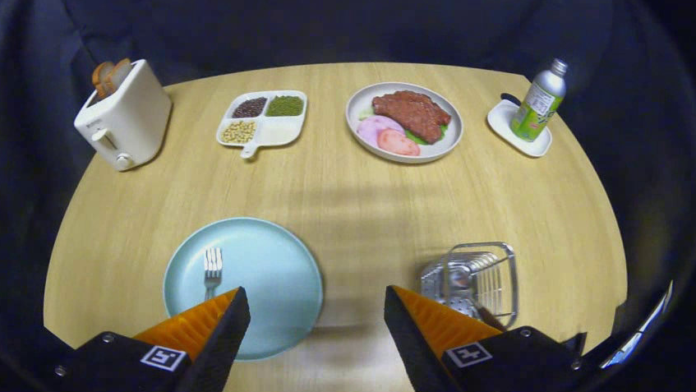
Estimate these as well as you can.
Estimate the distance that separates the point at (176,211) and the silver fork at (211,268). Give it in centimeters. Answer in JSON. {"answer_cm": 13.2}
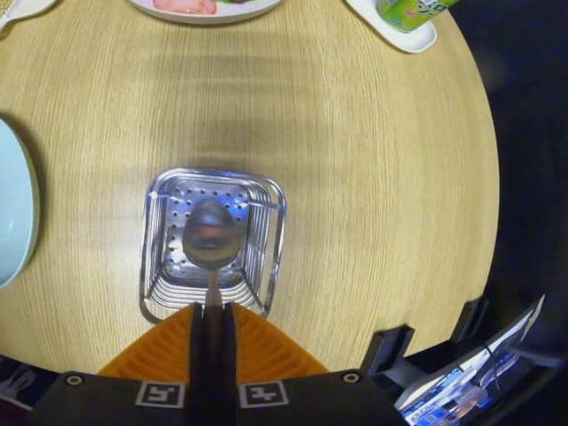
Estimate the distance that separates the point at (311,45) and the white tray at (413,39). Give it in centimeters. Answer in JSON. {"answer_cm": 16.3}
